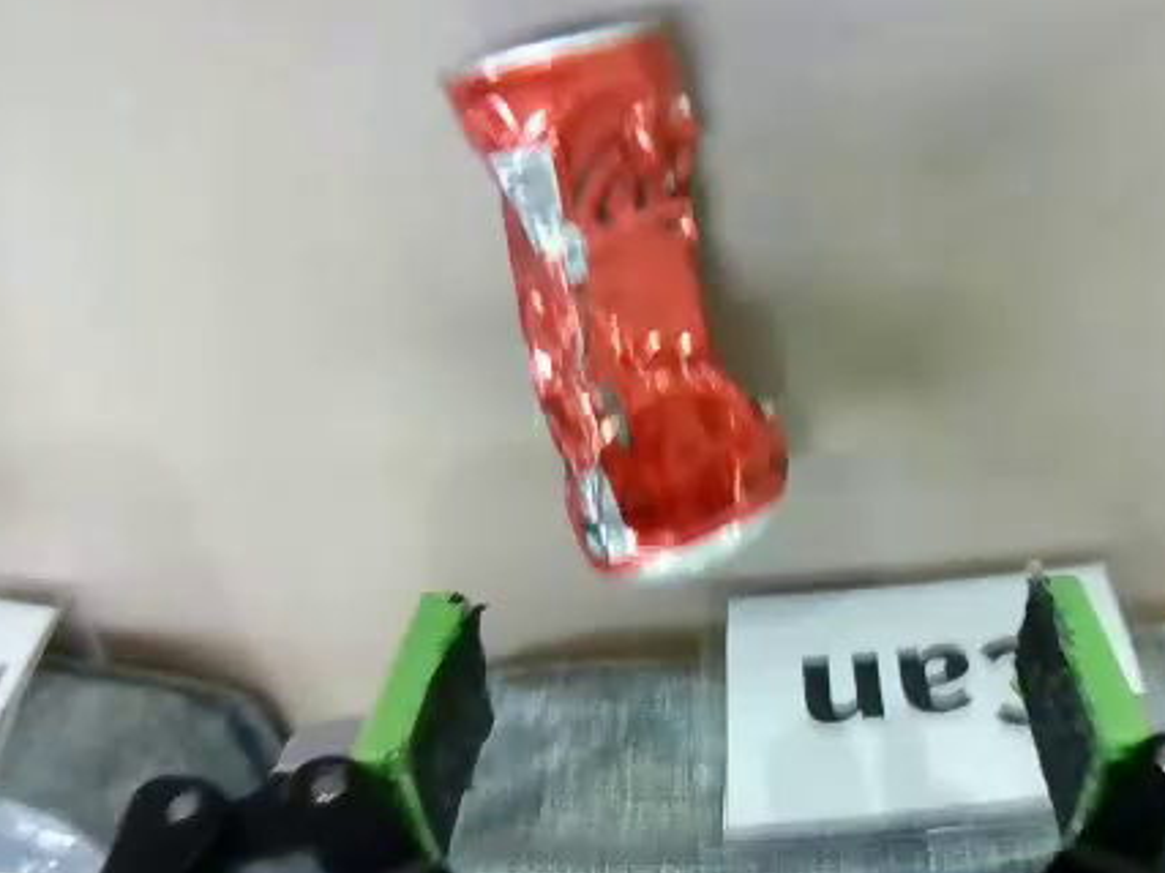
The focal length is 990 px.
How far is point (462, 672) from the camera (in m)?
0.143
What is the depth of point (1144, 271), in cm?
24.9
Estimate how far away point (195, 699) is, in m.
0.282
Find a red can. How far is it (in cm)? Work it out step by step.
Position in the image: (620, 331)
Opposite edges: (521, 329), (702, 278)
Size in the image = √((702 − 521)² + (329 − 278)²) = 188 px
Actual size ≈ 4.4 cm
Depth = focal length × actual size ÷ size in the image = 990 × 4.4 ÷ 188 = 23.2 cm
